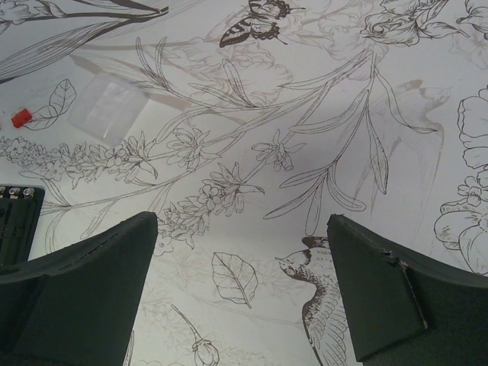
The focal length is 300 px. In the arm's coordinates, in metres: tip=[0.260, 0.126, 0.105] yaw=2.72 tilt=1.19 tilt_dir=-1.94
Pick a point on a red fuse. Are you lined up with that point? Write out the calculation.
Red fuse: at (23, 117)
Going straight down, the gripper lands at: (255, 244)
Offset right in the picture: about -0.237 m
Offset up in the picture: about 0.129 m
Picture right, in the arm's axes = (cos(yaw), sin(yaw)) = (cos(2.72), sin(2.72)) = (-0.912, 0.409)
Picture up, in the arm's axes = (-sin(yaw), cos(yaw)) = (-0.409, -0.912)
Move = offset right * picture right + offset up * picture up = -0.237 * (-0.912, 0.409) + 0.129 * (-0.409, -0.912) = (0.163, -0.215) m
Goal = tip + move = (0.260, 0.126) + (0.163, -0.215) = (0.423, -0.089) m
Distance to move = sqrt(0.163^2 + (-0.215)^2) = 0.270 m
Lined up (within 0.02 m)? 0.270 >= 0.02, so no
